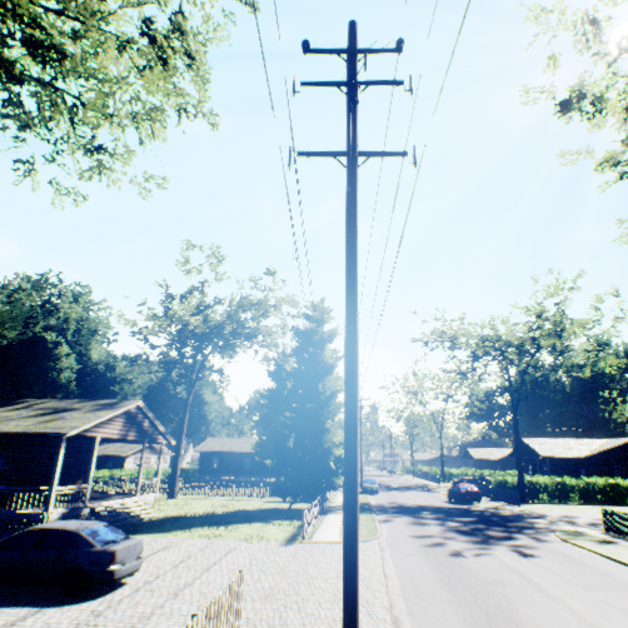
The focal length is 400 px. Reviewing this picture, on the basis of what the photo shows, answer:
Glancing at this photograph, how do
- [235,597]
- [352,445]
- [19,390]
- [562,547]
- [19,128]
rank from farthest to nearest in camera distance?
[19,390], [562,547], [19,128], [235,597], [352,445]

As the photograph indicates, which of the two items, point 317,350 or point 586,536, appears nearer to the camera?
point 586,536

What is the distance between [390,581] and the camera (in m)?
11.6

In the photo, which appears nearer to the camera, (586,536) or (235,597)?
(235,597)

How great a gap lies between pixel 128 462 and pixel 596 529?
2184 inches

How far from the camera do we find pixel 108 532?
37.0 feet

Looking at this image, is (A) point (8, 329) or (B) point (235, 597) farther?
(A) point (8, 329)

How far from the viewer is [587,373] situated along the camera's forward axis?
3528 centimetres

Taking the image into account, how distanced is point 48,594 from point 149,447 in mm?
55289

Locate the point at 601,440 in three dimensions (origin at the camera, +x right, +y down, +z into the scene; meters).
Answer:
(35.36, 15.79, 47.12)

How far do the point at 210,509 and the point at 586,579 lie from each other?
22793mm

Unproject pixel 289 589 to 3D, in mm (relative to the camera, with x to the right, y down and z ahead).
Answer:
(-673, 7758, 10711)

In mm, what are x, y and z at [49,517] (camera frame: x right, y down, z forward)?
(-11697, 9087, 17530)

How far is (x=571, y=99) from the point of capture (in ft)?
50.0

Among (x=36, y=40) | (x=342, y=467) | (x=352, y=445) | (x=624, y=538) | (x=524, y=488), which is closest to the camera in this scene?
(x=352, y=445)

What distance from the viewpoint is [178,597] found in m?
10.1

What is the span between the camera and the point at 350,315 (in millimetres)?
6269

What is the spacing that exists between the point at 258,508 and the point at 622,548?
21744 mm

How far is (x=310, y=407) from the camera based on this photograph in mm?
30396

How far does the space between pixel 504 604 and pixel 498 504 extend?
90.4 ft

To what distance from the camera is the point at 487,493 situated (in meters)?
39.9

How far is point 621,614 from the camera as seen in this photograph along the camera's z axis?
9.17m

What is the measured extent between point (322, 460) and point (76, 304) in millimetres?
48803
